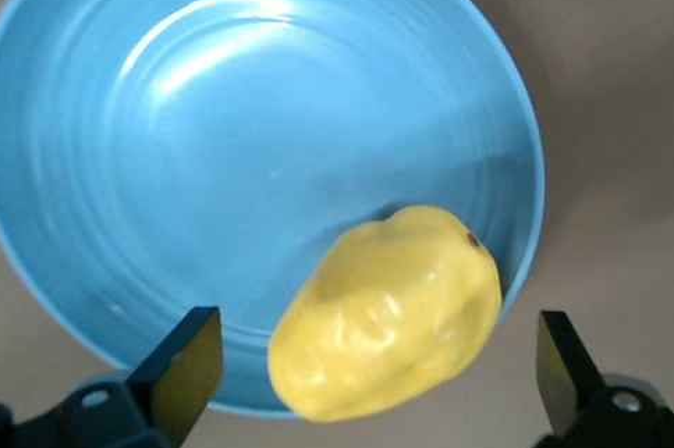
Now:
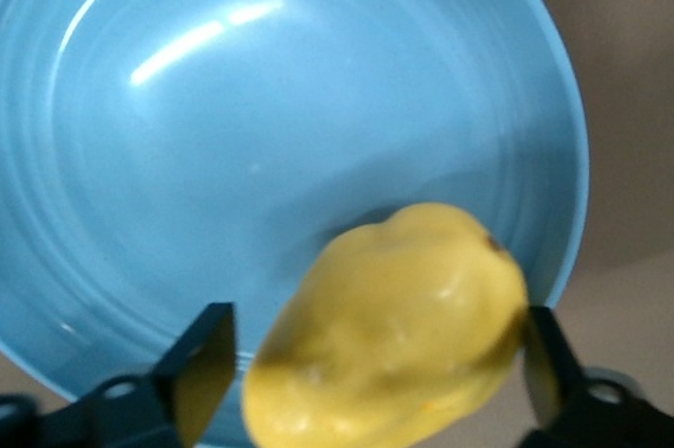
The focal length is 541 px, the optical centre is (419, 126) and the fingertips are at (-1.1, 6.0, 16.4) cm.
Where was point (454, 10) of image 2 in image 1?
[438, 50]
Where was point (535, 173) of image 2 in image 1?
[504, 180]
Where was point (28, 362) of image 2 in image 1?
[78, 330]
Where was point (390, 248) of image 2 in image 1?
[389, 240]
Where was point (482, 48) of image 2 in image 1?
[460, 80]
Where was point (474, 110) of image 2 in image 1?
[455, 130]
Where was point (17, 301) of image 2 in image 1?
[71, 280]
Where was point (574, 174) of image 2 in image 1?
[533, 181]
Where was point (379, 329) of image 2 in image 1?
[378, 303]
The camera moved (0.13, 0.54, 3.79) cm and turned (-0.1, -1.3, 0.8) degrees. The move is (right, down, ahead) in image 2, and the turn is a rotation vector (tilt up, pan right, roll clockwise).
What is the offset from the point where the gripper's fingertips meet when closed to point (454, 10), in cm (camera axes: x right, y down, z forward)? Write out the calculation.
Same point in image 1: (438, 50)
Lens distortion: small
Without the rotation = (438, 50) rotated by (0.1, 1.3, -0.8) degrees = (449, 49)
Disparity in y = 49 - 10 = 39 px
Pixels from centre = 49 - 126 = -77 px
Depth = (focal length · move down - pixels from centre · move ahead) / disparity = (541 · 0.54 - (-77) · 3.79) / 39 = (292.14 - (-291.83)) / 39 = 583.97 / 39 = 15.0 cm
Right of the camera = (x - centre x) · depth / focal length = (454 - 419) · 15.0 / 541 = 1.0 cm
Down from the camera = (y - centre y) · depth / focal length = (10 - 126) · 15.0 / 541 = -3.2 cm
Offset = (right, down, depth) - fingertips = (1.0, -3.2, 15.0) - (-1.1, 6.0, 16.4) = (2.1, -9.2, -1.4) cm
Between the fingers? no
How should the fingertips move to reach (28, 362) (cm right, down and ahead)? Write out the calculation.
Same point in image 1: (78, 330)
Lens distortion: small
Without the rotation = (78, 330) rotated by (0.1, 1.3, -0.8) degrees = (98, 331)
Disparity in x = 98 - 28 = 70 px
Pixels from centre = 98 - 419 = -321 px
Depth = (focal length · move right - pixels from centre · move ahead) / disparity = (541 · 0.13 - (-321) · 3.79) / 70 = (70.33 - (-1216.59)) / 70 = 1286.92 / 70 = 18.4 cm
Right of the camera ≈ -13.5 cm
Down from the camera ≈ 8.2 cm
Offset = (right, down, depth) - fingertips = (-13.5, 8.2, 18.4) - (-1.1, 6.0, 16.4) = (-12.4, 2.2, 2.0) cm
Between the fingers? no
